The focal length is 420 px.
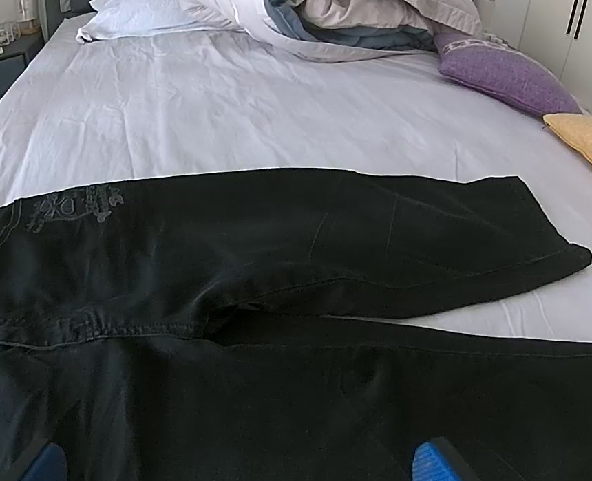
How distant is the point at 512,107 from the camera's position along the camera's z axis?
0.939m

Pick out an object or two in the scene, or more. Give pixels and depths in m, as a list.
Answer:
- purple cushion [506, 76]: 0.940 m
- white pillow [135, 14]: 1.203 m
- bed [238, 117]: 0.631 m

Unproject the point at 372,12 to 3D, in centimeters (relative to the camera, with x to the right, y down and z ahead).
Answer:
(22.7, -63.5, 104.3)

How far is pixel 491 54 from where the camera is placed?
967 millimetres

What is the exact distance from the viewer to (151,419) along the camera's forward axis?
234mm

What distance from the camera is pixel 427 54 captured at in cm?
120.7

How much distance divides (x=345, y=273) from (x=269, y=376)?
11.5 cm

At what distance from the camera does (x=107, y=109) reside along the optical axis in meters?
0.634

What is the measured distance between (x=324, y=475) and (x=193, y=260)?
0.629 feet

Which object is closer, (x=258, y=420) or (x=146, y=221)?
(x=258, y=420)

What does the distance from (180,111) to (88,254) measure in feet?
1.223

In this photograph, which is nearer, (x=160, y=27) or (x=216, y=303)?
(x=216, y=303)

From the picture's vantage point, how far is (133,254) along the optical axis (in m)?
0.333

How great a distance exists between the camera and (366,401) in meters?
0.265

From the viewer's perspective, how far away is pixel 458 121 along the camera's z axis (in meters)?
0.763

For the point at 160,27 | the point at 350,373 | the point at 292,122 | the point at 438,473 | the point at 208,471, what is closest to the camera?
the point at 438,473

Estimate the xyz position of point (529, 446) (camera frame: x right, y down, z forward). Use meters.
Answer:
(0.176, 0.138, 0.249)

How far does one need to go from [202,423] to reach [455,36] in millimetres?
1282
